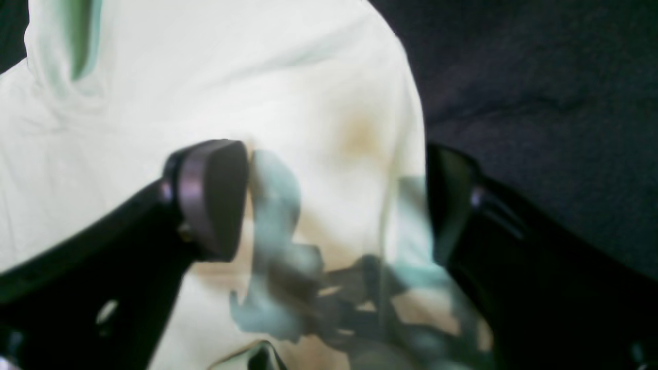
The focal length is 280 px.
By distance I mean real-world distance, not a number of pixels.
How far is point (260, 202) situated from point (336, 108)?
0.160ft

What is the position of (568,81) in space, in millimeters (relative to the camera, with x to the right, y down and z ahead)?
(87, -38, 102)

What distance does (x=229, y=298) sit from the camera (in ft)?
0.41

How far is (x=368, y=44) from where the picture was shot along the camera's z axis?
0.10 m

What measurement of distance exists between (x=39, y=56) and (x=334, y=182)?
0.520ft

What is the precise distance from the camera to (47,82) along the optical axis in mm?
139

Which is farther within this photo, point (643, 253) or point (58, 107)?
point (58, 107)

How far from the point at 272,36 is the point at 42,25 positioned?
0.389 feet

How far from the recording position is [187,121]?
4.85 inches

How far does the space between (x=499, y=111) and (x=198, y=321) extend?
0.16 m

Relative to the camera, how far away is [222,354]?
131 millimetres

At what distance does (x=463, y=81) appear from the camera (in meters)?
0.11

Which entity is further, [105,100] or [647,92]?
[105,100]

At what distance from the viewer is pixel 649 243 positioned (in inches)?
3.95

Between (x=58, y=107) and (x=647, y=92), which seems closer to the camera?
(x=647, y=92)

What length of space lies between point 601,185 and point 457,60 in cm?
7.1

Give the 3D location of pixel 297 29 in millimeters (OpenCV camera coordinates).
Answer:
(-12, -59, 106)

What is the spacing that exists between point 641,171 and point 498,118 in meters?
0.05

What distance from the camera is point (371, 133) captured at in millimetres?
103

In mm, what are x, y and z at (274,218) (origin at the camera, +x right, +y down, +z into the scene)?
(-23, 14, 115)

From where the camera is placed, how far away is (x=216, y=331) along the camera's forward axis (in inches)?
5.11
